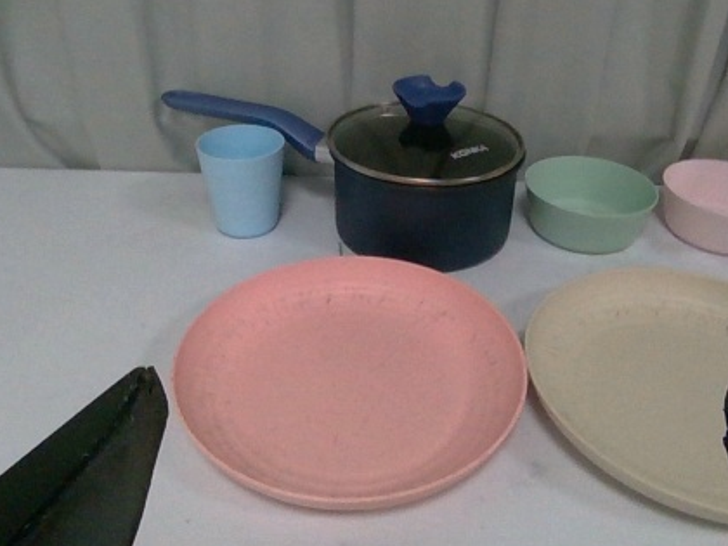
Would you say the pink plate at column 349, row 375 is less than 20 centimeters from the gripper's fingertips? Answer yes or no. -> No
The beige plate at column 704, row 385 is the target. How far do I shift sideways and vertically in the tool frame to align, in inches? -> The sideways and vertical offset from the gripper's axis to the beige plate at column 704, row 385 is 8.6 inches to the right and 10.0 inches down.
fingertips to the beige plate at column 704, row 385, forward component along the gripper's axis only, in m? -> Around 0.270 meters to go.
